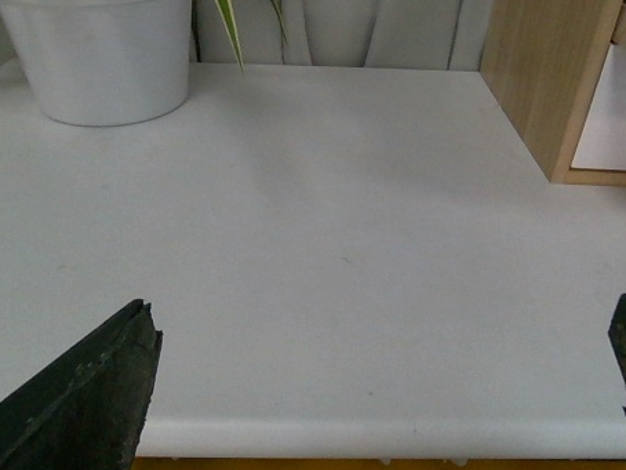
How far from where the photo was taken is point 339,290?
33.4 centimetres

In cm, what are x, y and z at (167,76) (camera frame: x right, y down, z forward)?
(-13.7, -15.0, 51.5)

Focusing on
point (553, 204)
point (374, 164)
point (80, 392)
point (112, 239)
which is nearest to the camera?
point (80, 392)

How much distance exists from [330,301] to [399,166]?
0.586 feet

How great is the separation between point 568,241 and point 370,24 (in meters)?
0.369

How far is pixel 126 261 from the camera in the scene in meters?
0.355

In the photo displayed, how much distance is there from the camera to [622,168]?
429 mm

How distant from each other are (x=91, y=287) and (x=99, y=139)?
0.667 feet

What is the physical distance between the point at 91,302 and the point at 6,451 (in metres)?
0.273

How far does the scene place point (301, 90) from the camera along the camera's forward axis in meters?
0.601

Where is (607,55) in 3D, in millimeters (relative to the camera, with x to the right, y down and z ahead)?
(207, -126, 375)

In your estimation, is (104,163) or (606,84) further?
(104,163)

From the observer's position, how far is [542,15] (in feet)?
1.497

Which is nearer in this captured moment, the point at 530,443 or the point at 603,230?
the point at 530,443

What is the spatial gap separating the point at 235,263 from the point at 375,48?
395mm

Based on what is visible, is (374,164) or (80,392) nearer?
(80,392)

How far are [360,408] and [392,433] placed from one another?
0.018 m

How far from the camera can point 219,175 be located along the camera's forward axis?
1.454ft

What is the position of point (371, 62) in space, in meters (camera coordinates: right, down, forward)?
(0.071, -0.208, 0.655)

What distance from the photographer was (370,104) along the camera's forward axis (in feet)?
1.874

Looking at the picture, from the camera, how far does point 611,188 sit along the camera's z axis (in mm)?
437

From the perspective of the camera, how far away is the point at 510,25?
53.5 cm

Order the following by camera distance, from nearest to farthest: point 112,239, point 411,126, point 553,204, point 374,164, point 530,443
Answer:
point 530,443 → point 112,239 → point 553,204 → point 374,164 → point 411,126
